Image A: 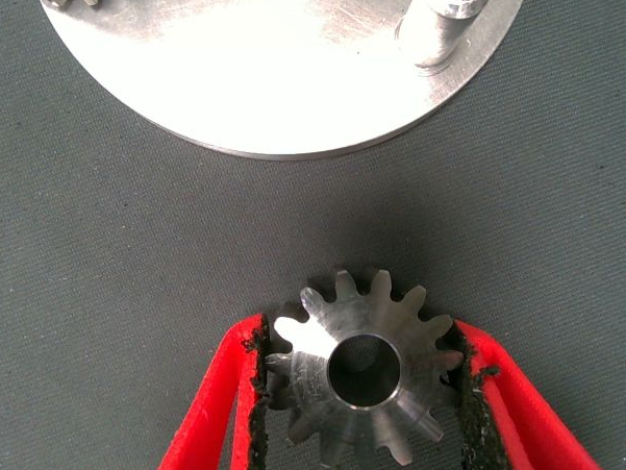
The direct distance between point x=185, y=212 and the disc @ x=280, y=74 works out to 1.7 in.
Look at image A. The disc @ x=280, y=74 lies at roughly 4.2 in from the camera.
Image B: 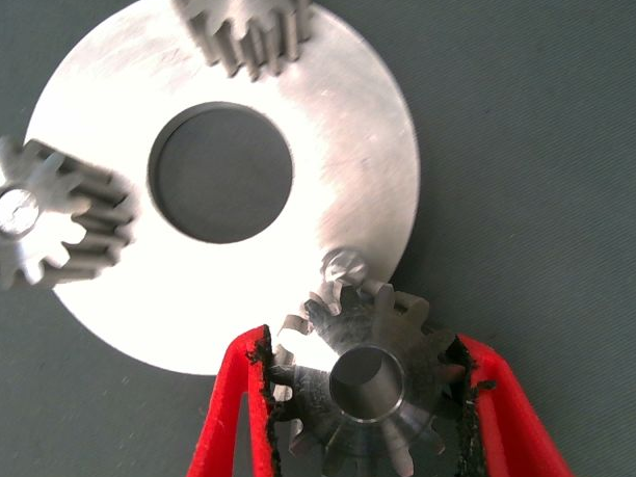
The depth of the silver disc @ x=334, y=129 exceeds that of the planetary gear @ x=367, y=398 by 2.3 in.
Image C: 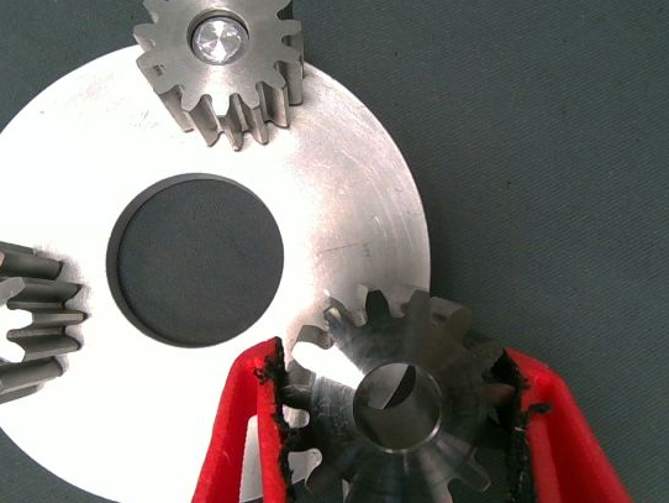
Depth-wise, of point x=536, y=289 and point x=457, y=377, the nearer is point x=457, y=377.
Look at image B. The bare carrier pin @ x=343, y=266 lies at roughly 4.0 in from the camera.
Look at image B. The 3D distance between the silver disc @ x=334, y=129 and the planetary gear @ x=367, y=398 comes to 3.6 in.
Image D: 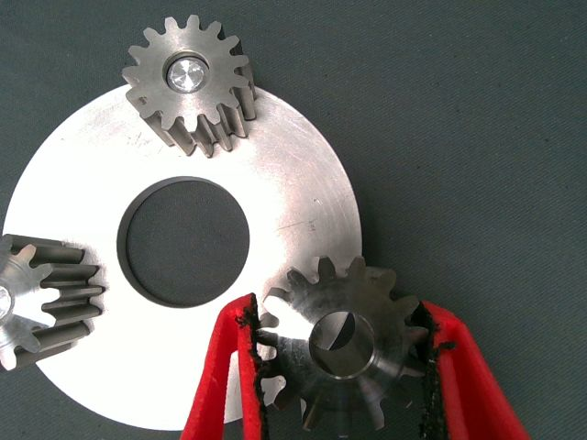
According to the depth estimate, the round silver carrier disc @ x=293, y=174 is 5.5 in from the camera.
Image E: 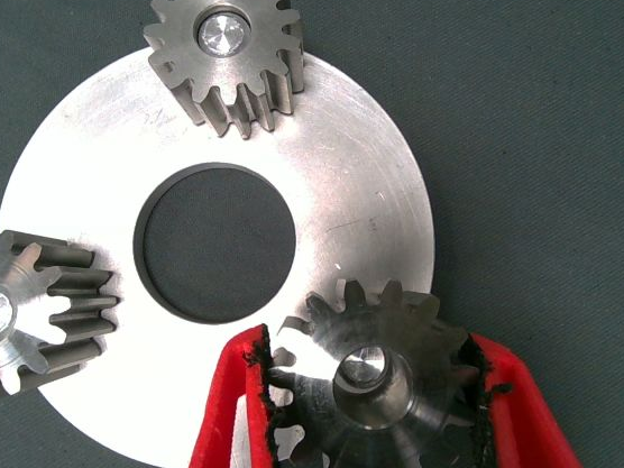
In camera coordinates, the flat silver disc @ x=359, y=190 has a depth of 5.4 in.
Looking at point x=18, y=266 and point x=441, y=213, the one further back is point x=441, y=213.
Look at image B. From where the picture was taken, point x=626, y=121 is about 5.9 in away.
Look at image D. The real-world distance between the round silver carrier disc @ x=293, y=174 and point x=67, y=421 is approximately 4.9 in.
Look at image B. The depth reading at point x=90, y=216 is 4.6 in.
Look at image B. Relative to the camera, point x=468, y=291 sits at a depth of 5.7 in.
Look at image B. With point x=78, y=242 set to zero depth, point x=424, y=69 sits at 1.3 in.
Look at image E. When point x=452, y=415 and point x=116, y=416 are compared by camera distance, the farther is point x=116, y=416.
